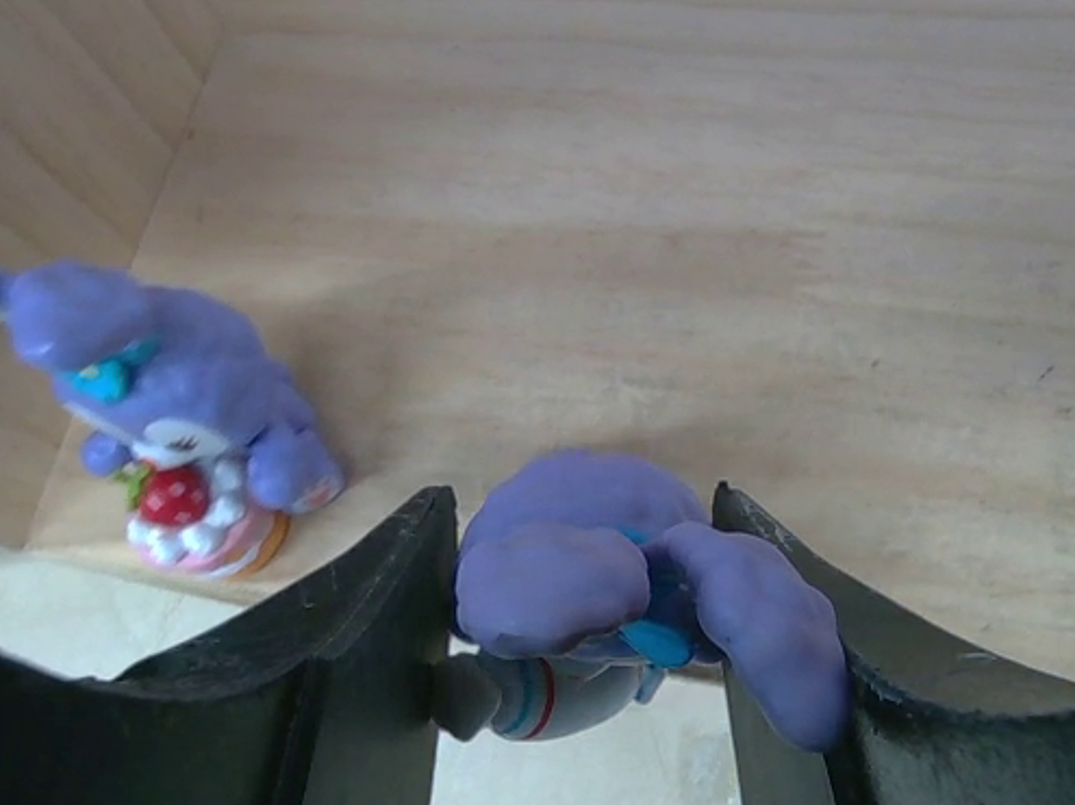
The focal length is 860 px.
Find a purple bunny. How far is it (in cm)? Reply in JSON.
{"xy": [598, 576], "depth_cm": 10.4}
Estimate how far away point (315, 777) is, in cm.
7.0
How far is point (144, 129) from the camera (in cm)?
20.8
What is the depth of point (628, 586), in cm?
10.5
